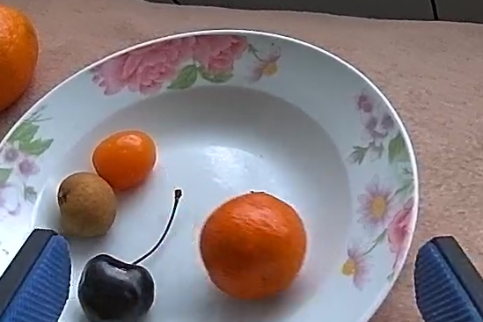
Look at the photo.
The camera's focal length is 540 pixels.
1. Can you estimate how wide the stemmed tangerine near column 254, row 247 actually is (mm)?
~36 mm
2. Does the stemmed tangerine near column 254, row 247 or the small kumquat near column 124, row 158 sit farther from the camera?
the small kumquat
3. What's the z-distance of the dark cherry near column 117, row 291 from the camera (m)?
~0.177 m
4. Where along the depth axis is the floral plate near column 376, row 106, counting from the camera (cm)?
~21.1 cm
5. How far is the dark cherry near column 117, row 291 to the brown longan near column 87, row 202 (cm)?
~4.5 cm
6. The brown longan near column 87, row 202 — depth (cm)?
~20.9 cm
